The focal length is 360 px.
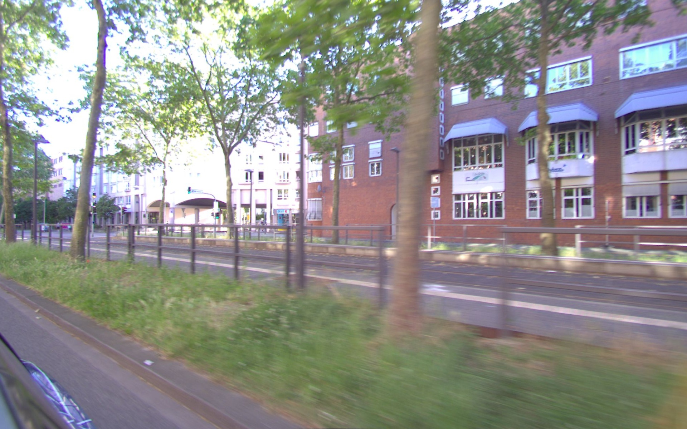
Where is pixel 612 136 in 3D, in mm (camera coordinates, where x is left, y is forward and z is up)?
(-17596, 22891, 4820)

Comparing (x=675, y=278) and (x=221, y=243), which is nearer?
(x=675, y=278)

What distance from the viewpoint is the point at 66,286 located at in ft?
21.5

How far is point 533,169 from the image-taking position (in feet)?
83.1

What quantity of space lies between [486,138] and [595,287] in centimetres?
2692

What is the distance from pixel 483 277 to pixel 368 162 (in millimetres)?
26829

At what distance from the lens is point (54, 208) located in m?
77.7

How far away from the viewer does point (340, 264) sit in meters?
12.1

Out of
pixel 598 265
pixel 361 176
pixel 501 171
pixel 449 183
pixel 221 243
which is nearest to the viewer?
pixel 598 265

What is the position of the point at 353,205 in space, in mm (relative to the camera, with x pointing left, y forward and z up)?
(-1507, 35812, 773)

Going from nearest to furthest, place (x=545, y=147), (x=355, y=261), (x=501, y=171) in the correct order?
(x=355, y=261) → (x=545, y=147) → (x=501, y=171)

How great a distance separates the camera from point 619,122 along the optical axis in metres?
22.6

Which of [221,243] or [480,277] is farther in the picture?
[221,243]

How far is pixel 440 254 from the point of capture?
41.5ft

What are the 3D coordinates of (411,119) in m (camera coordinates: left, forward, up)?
(-0.73, 3.54, 0.91)

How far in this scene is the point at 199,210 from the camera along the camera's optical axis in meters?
70.7

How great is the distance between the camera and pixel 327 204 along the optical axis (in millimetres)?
38011

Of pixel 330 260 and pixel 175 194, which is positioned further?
pixel 175 194

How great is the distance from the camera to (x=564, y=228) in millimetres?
3219

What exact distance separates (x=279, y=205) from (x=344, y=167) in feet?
68.5

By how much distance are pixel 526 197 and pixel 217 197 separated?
44431 mm

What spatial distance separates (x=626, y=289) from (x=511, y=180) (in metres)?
21.0

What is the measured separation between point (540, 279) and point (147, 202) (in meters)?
65.9
